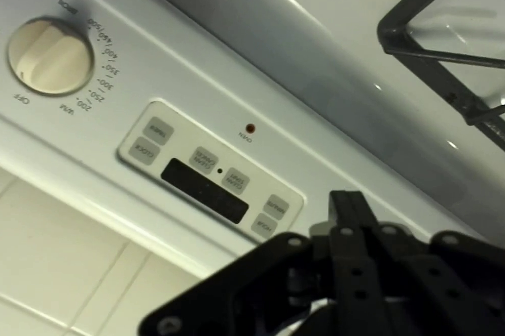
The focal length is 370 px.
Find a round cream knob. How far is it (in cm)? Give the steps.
Location: (49, 56)
Opposite edges: (28, 88), (71, 27)
Size in pixels = sqrt((71 - 28)**2 + (88 - 27)**2) = 75 px
True size ~ 5.0 cm
Depth = focal length * true size / size in pixels = 370 * 5.0 / 75 = 24.7 cm
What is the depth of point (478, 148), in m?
0.418
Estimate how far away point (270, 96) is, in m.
0.300
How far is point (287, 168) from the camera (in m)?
0.305
